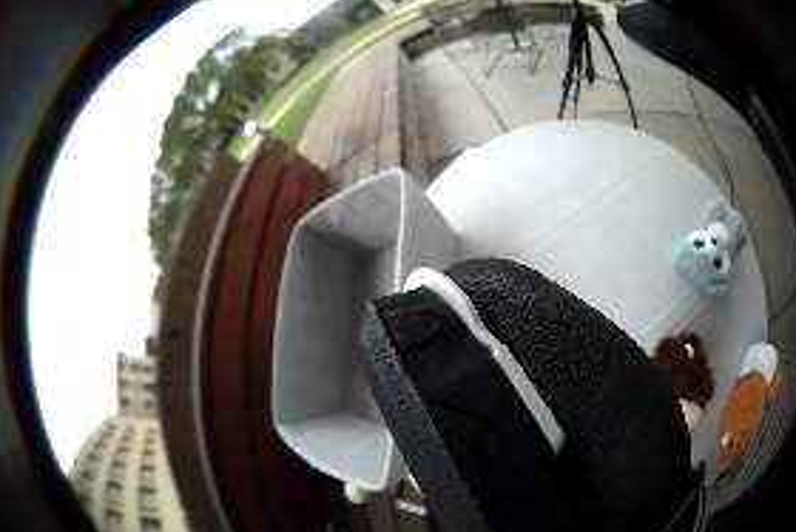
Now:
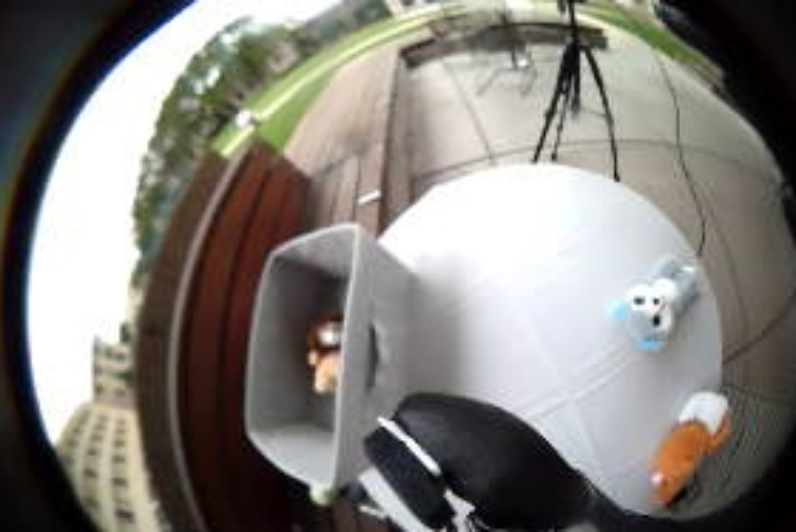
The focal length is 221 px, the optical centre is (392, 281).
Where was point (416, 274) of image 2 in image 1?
[461, 234]
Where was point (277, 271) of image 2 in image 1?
[303, 243]
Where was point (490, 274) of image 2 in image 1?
[544, 226]
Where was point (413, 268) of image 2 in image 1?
[458, 228]
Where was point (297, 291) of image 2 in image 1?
[326, 266]
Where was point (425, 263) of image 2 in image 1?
[470, 221]
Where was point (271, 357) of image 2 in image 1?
[301, 341]
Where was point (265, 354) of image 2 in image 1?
[294, 338]
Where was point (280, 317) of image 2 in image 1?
[309, 296]
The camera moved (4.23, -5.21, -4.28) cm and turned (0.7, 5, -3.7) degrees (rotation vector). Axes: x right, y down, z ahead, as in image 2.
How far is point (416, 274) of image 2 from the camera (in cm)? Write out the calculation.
In image 1: (461, 234)
Lens distortion: small
Without the rotation = (461, 234) rotated by (-0.7, -5, 3.7) degrees = (443, 242)
Parallax in y = 242 - 274 = -32 px
Pixels from centre = 242 - 281 = -39 px
Depth = (focal length · move down - pixels from centre · move ahead) / parallax = (221 · (-5.21) - (-39) · (-4.28)) / (-32) = (-1151.41 - 166.92) / (-32) = -1318.33 / (-32) = 41.2 cm
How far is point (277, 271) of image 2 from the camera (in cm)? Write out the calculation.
In image 1: (303, 243)
Lens distortion: too large to triangulate
Depth ≈ 42.7 cm
